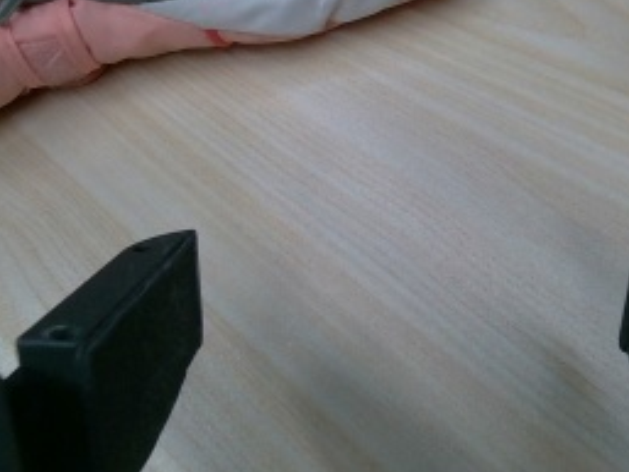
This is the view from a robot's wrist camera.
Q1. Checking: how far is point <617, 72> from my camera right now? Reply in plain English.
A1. From the viewpoint of this photo, point <617, 72> is 14.5 centimeters away.

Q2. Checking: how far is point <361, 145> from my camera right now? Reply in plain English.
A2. From the viewpoint of this photo, point <361, 145> is 14.9 centimeters away.

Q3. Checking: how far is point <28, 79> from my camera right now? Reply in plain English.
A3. From the viewpoint of this photo, point <28, 79> is 16.9 centimeters away.

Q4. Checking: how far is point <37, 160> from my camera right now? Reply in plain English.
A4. From the viewpoint of this photo, point <37, 160> is 16.7 centimeters away.

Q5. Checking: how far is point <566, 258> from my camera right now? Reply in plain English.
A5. From the viewpoint of this photo, point <566, 258> is 12.4 centimeters away.

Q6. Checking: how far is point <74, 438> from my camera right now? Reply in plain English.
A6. From the viewpoint of this photo, point <74, 438> is 6.3 centimeters away.

